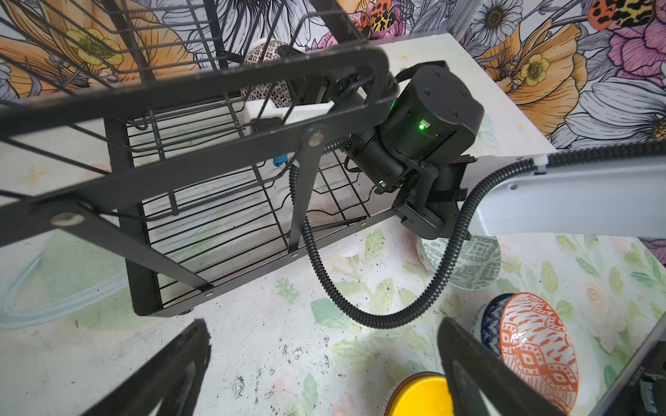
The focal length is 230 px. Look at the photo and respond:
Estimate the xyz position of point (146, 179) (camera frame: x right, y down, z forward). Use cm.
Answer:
(-7.4, -0.8, 9.7)

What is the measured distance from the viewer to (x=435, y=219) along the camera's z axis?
9.63 inches

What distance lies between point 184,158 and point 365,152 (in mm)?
190

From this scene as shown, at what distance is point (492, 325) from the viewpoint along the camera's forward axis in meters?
0.267

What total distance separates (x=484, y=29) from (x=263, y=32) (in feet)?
1.967

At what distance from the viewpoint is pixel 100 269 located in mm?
281

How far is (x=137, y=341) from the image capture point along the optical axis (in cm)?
26.0

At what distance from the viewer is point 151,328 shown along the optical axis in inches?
10.50

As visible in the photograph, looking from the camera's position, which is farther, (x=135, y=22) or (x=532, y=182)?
(x=135, y=22)

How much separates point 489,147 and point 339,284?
425 millimetres

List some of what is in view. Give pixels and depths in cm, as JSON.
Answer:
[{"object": "orange bowl", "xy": [537, 349], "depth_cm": 30.1}, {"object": "blue-and-white bowl", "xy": [485, 331], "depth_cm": 27.4}]

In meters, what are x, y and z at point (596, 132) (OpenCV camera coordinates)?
(0.599, -0.140, 0.514)

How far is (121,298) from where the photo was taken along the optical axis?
27.3 centimetres

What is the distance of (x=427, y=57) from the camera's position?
1.923 ft

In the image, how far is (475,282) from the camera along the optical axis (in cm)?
31.8

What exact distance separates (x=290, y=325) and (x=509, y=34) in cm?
80.4

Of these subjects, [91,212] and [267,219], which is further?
[267,219]

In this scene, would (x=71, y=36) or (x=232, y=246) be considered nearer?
(x=232, y=246)
